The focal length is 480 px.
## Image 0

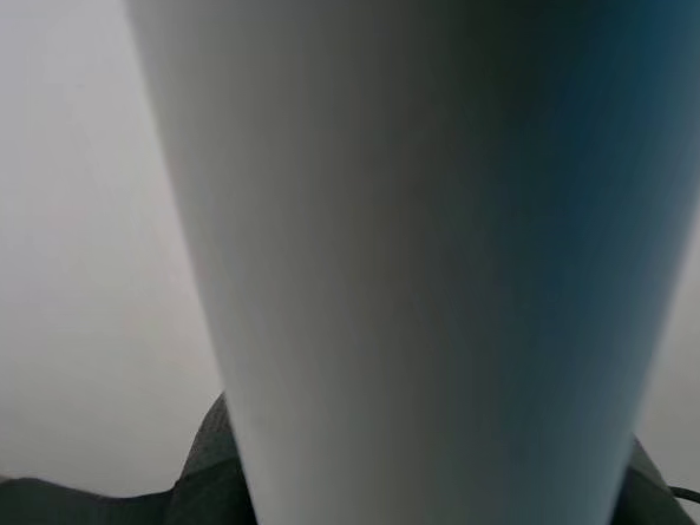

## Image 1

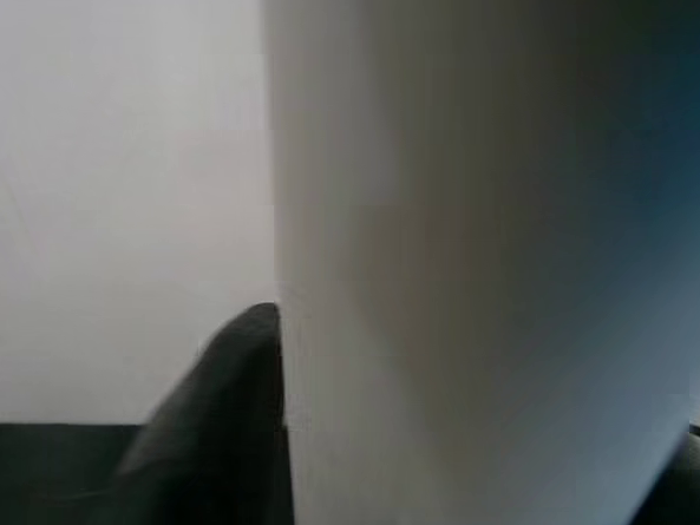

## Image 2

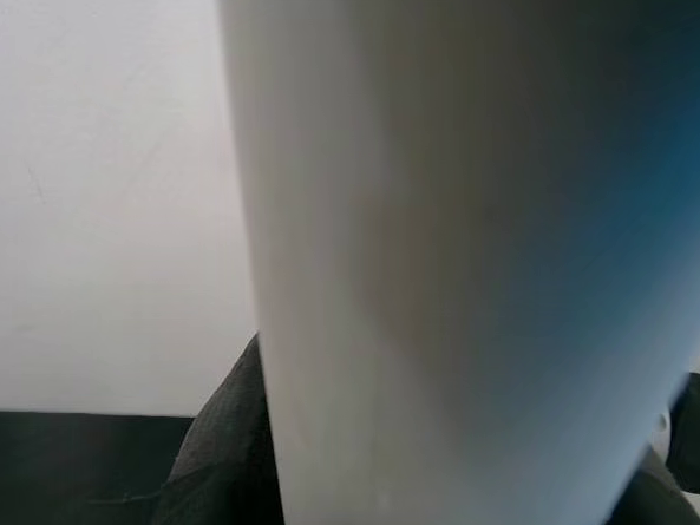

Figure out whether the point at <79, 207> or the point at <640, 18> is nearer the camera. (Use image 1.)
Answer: point at <640, 18>
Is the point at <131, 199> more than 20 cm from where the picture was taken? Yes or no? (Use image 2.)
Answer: Yes
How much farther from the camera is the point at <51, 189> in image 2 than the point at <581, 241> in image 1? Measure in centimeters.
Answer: 26.5
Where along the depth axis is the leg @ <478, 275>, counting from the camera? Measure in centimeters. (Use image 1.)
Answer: 7.3
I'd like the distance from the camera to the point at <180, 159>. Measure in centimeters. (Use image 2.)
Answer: 32.4
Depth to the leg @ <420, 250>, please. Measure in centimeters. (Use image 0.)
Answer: 4.4
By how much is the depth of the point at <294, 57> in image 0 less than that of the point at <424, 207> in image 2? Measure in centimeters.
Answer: 2.7
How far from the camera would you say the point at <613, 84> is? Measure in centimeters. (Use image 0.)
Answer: 4.2
